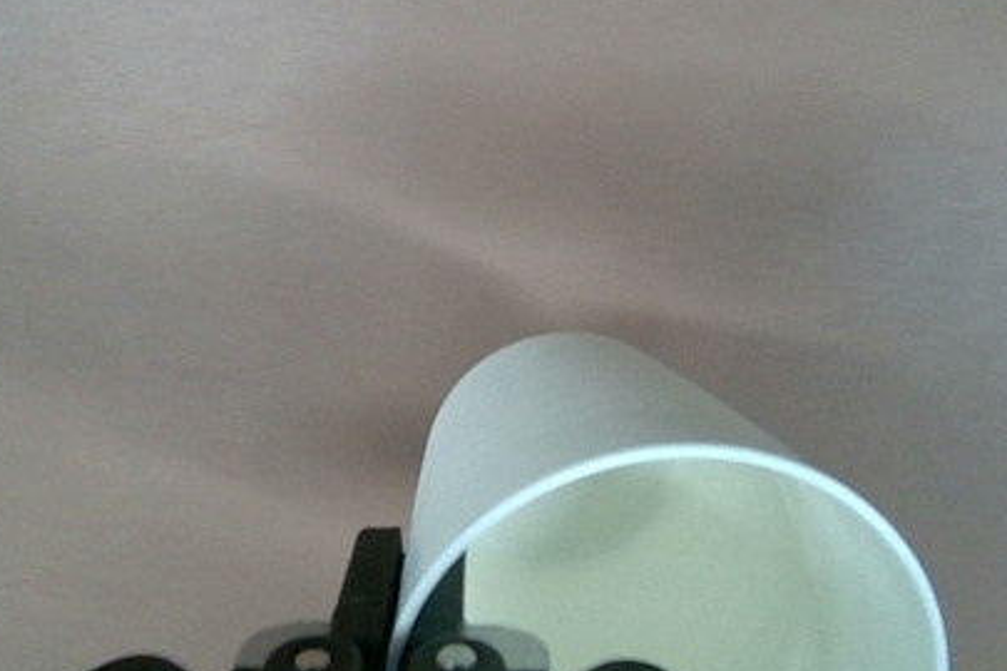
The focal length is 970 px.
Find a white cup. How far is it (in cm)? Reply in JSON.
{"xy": [627, 525], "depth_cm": 21.2}
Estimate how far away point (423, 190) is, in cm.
23.8
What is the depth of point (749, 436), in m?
0.14
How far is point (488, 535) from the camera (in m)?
0.21
